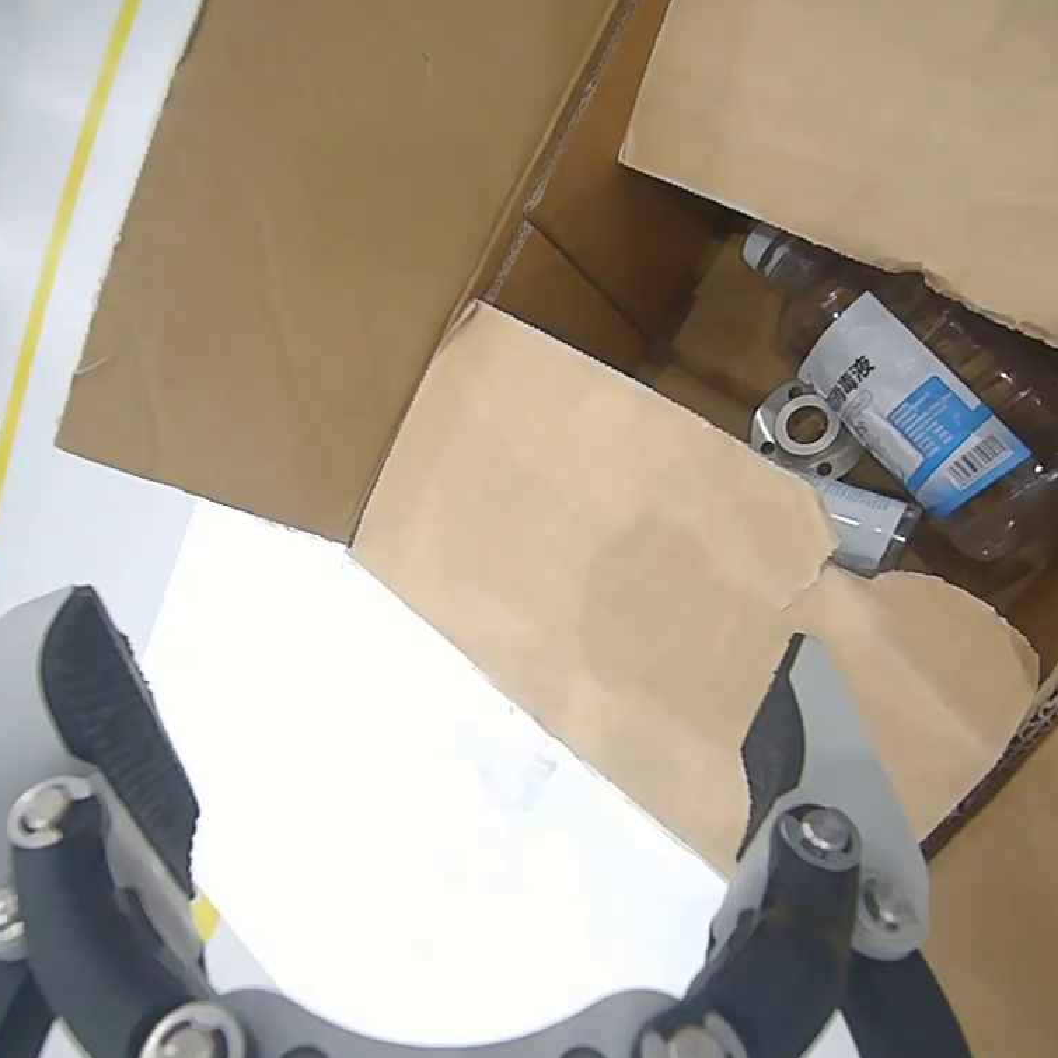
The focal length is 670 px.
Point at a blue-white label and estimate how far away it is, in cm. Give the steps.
Position in the image: (904, 404)
Edge pixels: (828, 329), (985, 487)
Size in pixels = sqrt((985 - 828)**2 + (487 - 329)**2) = 223 px
Physical size ~ 9.2 cm
Distance from the camera = focal length * physical size / size in pixels = 670 * 9.2 / 223 = 27.6 cm
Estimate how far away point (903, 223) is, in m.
0.212
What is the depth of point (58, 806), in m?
0.077
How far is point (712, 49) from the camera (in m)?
0.236
